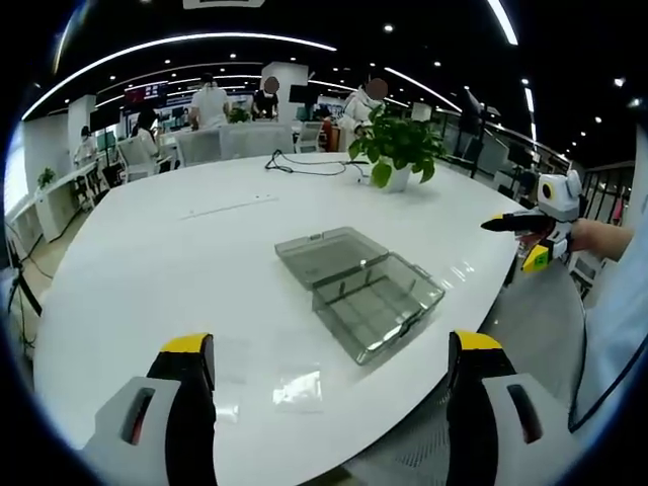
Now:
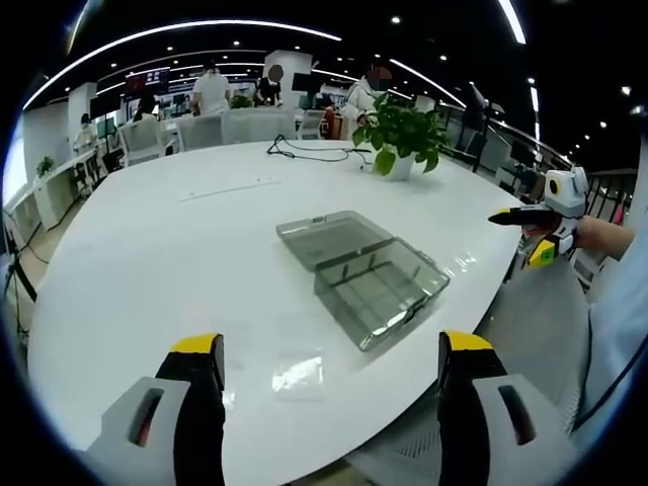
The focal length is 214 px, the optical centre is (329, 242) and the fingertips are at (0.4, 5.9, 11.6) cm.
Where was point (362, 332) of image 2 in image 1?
[358, 348]
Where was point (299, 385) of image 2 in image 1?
[300, 397]
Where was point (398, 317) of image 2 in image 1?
[394, 331]
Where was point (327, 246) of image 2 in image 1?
[324, 264]
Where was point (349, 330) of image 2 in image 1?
[346, 345]
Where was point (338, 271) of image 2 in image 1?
[335, 289]
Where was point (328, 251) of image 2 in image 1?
[325, 269]
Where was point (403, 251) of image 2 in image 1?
[398, 266]
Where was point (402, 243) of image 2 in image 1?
[397, 258]
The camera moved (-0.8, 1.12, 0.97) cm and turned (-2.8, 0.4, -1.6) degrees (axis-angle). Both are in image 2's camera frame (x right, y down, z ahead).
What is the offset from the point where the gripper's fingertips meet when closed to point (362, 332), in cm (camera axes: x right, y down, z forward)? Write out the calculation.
Same point in image 1: (358, 348)
Lens distortion: small
Without the rotation = (358, 348) rotated by (2.8, -0.4, 1.6) degrees = (353, 336)
Disparity in x = 353 - 362 = -9 px, too small to triangulate
Estimated depth ≈ 19.8 cm
Right of the camera ≈ 3.3 cm
Down from the camera ≈ 9.0 cm
From the fingertips = (right, down, depth) - fingertips = (3.3, 9.0, 19.8) - (0.4, 5.9, 11.6) = (2.9, 3.1, 8.2) cm
Is that point where the fingertips would close? no
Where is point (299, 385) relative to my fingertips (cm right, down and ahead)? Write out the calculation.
Same point in image 1: (300, 397)
Lens distortion: too large to triangulate
Estimated depth ≈ 17.8 cm
Right of the camera ≈ -2.9 cm
Down from the camera ≈ 14.3 cm
From the fingertips = (right, down, depth) - fingertips = (-2.9, 14.3, 17.8) - (0.4, 5.9, 11.6) = (-3.3, 8.4, 6.2) cm
Is that point where the fingertips would close? no
